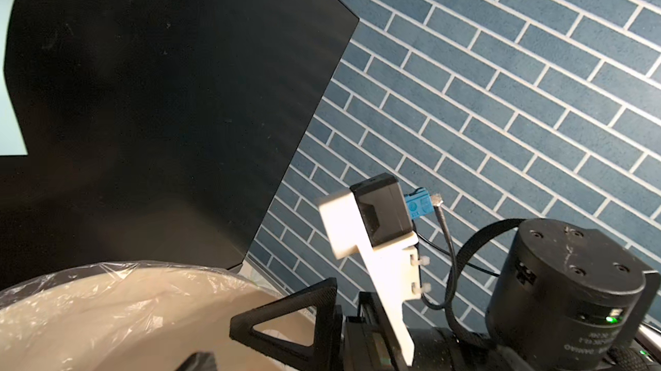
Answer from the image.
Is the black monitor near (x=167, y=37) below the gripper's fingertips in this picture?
No.
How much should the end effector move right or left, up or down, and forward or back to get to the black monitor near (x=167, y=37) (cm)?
About 11.9 centimeters to the left, 5.3 centimeters up and 17.2 centimeters forward.
